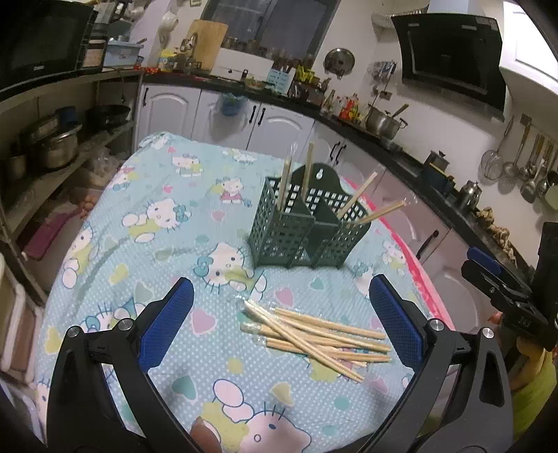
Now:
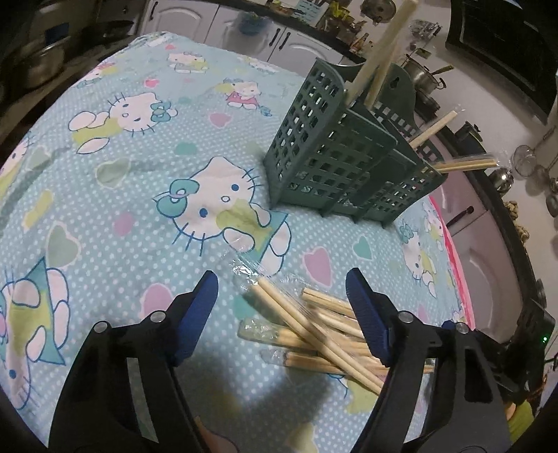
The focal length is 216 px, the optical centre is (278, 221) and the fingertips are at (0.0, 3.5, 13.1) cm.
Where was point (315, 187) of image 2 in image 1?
[278, 252]
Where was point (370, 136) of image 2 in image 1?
[298, 220]
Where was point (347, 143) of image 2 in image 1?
[286, 227]
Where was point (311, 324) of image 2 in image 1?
[281, 325]
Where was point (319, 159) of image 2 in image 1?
[273, 238]
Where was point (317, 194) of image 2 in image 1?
[280, 256]
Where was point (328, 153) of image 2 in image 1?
[278, 234]
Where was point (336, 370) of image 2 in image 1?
[300, 351]
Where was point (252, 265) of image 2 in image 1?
[245, 297]
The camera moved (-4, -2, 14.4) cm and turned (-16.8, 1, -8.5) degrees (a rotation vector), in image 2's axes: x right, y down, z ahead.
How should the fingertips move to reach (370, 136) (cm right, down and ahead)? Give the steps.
Match in image 1: (298, 220)
Lens distortion: too large to triangulate
Depth by eye ≈ 13.8 cm
Right of the camera ≈ 6.7 cm
Down from the camera ≈ -6.3 cm
From the fingertips = (right, down, depth) - fingertips = (6.7, -6.3, 13.8) - (0.0, 3.5, 13.1) = (6.7, -9.8, 0.7) cm
Would closing now pinch that exact spot? no
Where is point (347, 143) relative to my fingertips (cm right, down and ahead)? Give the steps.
Match in image 1: (286, 227)
Lens distortion: too large to triangulate
Depth by eye ≈ 14.3 cm
Right of the camera ≈ 5.0 cm
Down from the camera ≈ -5.7 cm
From the fingertips = (right, down, depth) - fingertips = (5.0, -5.7, 14.3) - (0.0, 3.5, 13.1) = (5.0, -9.2, 1.2) cm
Would closing now pinch that exact spot? no
